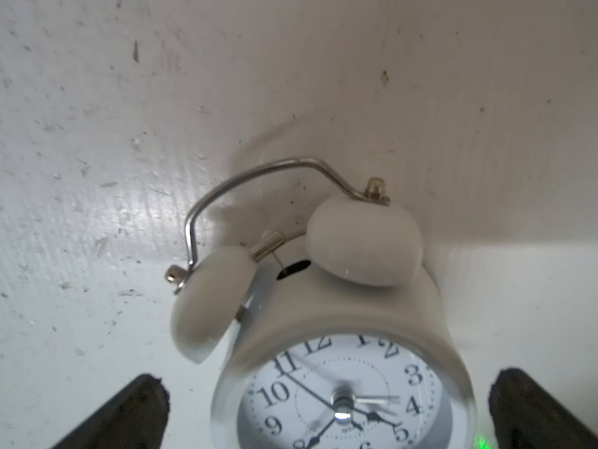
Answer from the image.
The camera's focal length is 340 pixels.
Query: Along the approach direction, how far is the round bell clock past the fingertips in meters? Reply in plain English.
Result: The approach-axis offset between the TCP and the round bell clock is 0.009 m.
Query: Quick one: lateral offset from the jaws to the round bell clock in meters? Reply in plain English.
Result: The side-to-side move that centers the gripper on the round bell clock is 0.006 m right.
Query: To point directly at the round bell clock, which way does the arm need to shift in the wrist camera view, upward or downward? Reply in plain English.
Result: For pointing at the round bell clock, the required shift in the wrist image is down.
